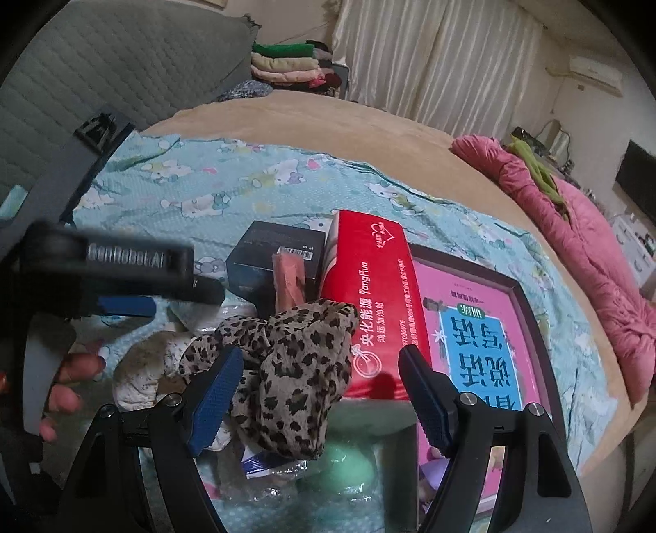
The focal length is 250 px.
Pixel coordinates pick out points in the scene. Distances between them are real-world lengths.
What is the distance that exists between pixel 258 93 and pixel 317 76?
24.86 inches

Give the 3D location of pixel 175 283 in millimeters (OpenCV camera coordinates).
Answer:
(-67, 1, 101)

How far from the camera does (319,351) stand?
110 mm

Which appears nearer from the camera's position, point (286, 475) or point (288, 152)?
point (286, 475)

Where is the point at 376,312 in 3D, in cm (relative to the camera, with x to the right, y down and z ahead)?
(3.3, 2.0, 15.6)

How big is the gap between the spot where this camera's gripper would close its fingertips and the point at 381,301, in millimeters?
56

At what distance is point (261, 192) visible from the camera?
0.392m

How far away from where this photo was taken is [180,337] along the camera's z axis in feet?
0.491

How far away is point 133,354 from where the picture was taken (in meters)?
0.129

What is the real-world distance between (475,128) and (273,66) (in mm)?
2354

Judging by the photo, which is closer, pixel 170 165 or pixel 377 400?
pixel 377 400

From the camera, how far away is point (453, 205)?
508 millimetres

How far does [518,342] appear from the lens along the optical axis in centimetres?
27.0

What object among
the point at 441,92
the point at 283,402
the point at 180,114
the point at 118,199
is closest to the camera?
the point at 283,402

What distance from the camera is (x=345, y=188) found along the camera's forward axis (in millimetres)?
452

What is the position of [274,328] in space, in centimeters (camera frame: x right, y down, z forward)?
(-2.5, 2.5, 12.8)

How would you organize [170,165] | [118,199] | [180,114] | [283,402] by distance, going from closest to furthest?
1. [283,402]
2. [118,199]
3. [170,165]
4. [180,114]

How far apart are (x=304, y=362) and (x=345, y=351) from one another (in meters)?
0.019

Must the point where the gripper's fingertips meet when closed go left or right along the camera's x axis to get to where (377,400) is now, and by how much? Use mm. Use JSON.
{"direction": "right", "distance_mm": 27}

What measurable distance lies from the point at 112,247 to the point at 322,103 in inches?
55.16

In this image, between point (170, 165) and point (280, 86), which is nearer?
point (170, 165)

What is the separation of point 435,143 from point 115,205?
1.268 metres

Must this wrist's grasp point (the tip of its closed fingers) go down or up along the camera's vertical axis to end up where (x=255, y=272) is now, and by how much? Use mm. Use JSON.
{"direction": "up", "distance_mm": 43}

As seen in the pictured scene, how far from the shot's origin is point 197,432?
2.45 inches

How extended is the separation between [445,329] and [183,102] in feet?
3.835

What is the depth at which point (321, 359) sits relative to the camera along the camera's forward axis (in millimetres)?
108

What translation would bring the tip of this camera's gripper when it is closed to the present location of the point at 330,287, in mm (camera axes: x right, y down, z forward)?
(4, -32, 40)
